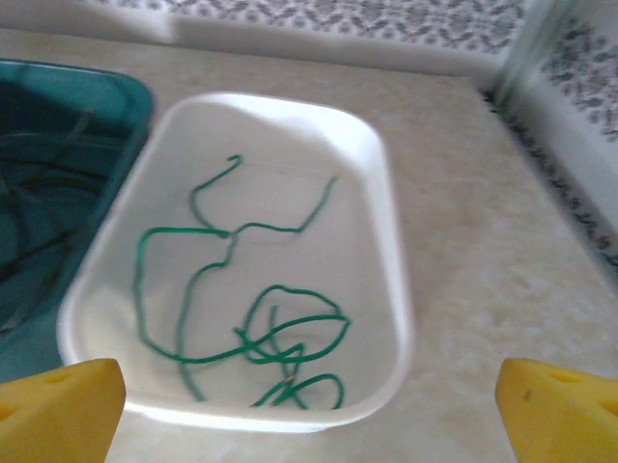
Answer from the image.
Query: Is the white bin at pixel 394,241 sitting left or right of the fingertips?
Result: Easy: right.
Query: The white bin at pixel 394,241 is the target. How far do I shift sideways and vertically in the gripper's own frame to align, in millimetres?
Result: It's 51 millimetres to the right and 30 millimetres down.
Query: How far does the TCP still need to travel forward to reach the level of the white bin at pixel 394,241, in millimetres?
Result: Estimated 134 millimetres.
